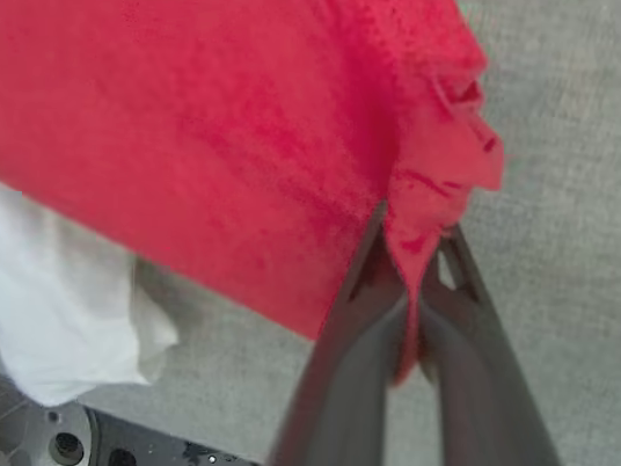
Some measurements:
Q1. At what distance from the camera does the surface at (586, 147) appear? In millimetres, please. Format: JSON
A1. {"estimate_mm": 115}

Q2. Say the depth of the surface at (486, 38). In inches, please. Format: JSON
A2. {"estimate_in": 4.4}

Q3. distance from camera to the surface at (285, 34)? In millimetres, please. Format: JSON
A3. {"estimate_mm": 116}

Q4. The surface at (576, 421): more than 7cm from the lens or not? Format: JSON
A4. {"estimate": true}

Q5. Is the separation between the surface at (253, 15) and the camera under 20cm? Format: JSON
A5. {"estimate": true}

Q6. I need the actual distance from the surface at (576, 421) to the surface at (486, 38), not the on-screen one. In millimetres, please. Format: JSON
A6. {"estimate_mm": 91}

